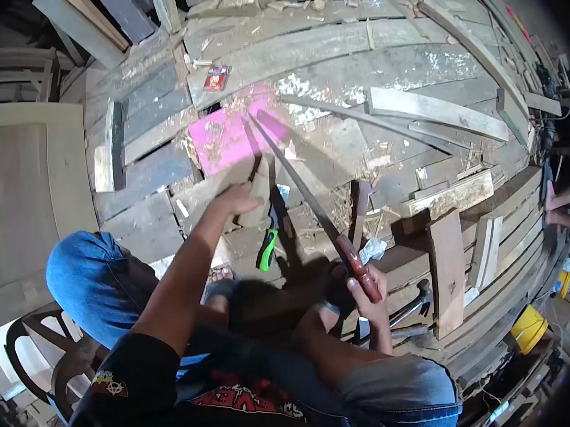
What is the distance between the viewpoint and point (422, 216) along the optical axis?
596 millimetres

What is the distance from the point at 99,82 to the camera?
56.1cm

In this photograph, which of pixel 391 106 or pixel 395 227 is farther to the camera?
pixel 395 227

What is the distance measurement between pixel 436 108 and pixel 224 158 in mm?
719

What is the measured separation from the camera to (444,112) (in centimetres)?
54.0

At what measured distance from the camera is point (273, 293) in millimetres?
675

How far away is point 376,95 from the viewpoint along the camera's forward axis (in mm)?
543

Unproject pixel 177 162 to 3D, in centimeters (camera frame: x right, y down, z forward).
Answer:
(-34.8, -16.8, 63.6)

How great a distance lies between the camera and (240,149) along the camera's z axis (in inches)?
24.19

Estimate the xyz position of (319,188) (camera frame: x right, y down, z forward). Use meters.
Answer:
(0.100, -0.072, 0.628)

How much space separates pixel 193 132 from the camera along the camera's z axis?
2.023 ft

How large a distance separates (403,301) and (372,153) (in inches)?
17.58

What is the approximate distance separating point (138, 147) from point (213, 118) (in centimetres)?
30.1

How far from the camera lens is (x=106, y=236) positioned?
25.9 cm

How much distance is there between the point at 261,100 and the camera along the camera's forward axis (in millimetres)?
593

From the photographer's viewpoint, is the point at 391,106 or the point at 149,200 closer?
the point at 391,106

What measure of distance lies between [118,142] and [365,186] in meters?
0.84

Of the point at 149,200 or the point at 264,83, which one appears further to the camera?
the point at 149,200

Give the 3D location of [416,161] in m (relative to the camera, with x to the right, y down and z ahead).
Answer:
(0.423, -0.163, 0.597)

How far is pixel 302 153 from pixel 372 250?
1.144ft

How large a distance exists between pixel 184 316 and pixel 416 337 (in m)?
0.73
